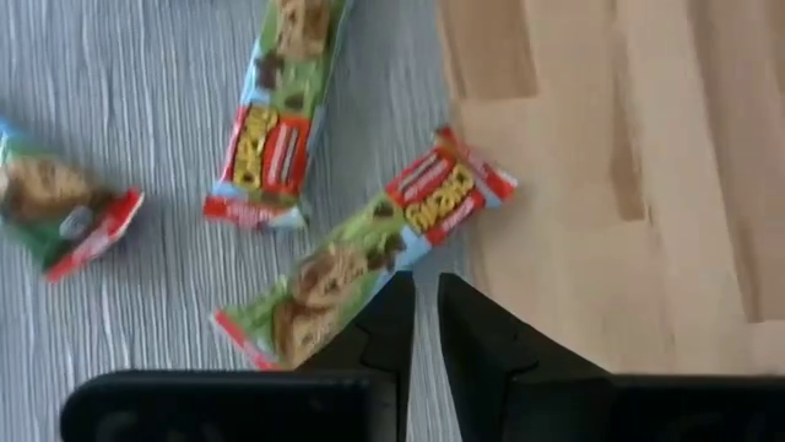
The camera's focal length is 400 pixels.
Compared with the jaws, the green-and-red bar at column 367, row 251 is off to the left.
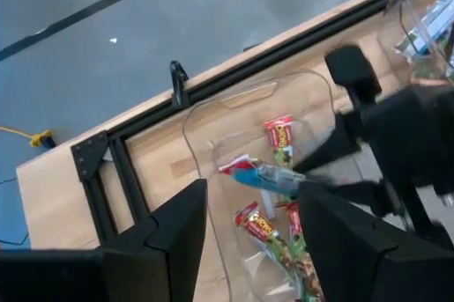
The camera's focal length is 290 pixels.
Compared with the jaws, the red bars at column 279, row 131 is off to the right.
